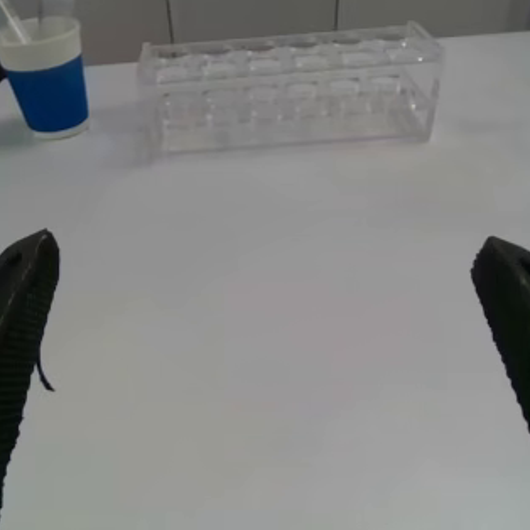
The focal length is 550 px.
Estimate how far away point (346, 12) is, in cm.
127.4
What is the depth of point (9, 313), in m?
0.089
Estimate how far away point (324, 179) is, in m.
0.422
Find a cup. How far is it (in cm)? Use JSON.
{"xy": [43, 63], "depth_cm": 45.9}
